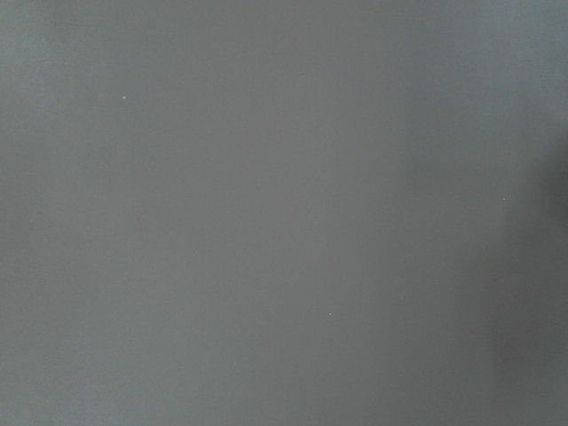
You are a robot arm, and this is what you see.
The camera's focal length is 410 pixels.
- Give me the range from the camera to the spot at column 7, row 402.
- Approximately 13.7 inches.
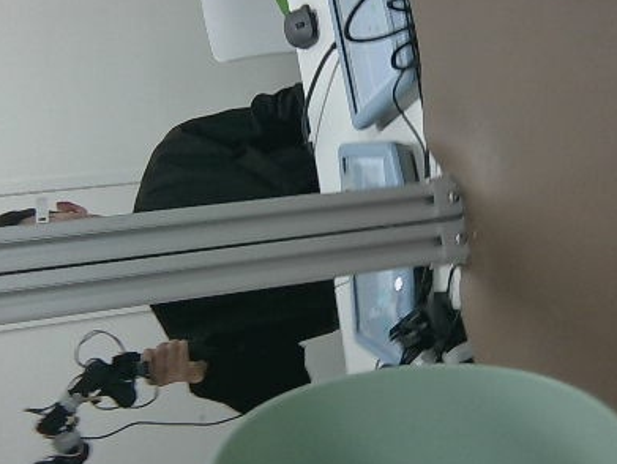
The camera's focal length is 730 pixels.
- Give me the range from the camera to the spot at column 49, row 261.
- Approximately 21.4 inches.
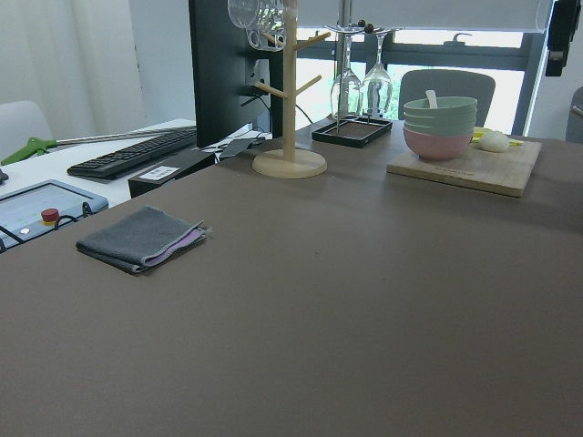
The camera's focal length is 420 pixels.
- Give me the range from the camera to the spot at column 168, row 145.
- Approximately 47.8 inches.
